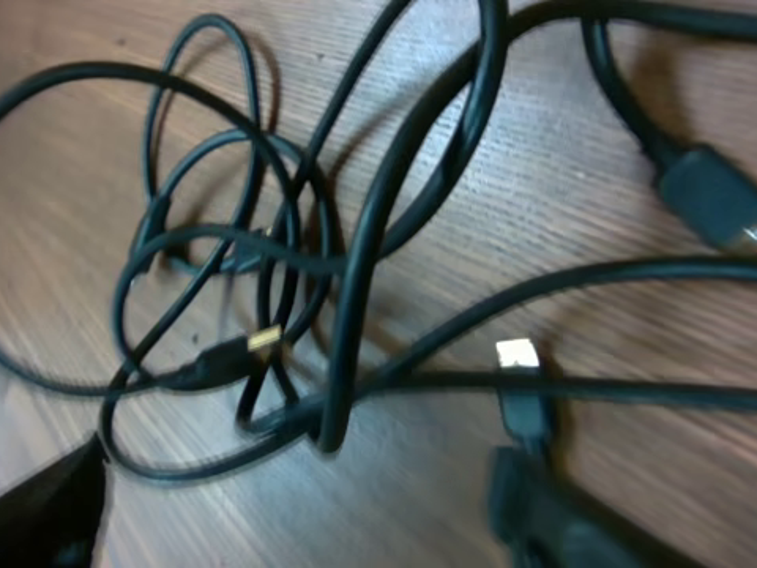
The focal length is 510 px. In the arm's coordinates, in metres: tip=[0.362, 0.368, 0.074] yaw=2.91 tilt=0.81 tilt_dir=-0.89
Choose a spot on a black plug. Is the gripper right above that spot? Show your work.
Black plug: at (723, 204)
Where the gripper would land: (481, 401)
Gap right in the image: about 0.061 m
Gap up in the image: about 0.054 m
Image right, in the arm's axes = (cos(yaw), sin(yaw)) = (cos(2.91), sin(2.91)) = (-0.973, 0.230)
Image up, in the arm's axes = (-sin(yaw), cos(yaw)) = (-0.230, -0.973)
Move = gap right * image right + gap up * image up = 0.061 * (-0.973, 0.230) + 0.054 * (-0.230, -0.973) = (-0.072, -0.039) m
New position = tip + move = (0.362, 0.368) + (-0.072, -0.039) = (0.290, 0.329) m
Distance to move = sqrt((-0.072)^2 + (-0.039)^2) = 0.082 m
Lined up (within 0.02 m)? 0.082 >= 0.02, so no
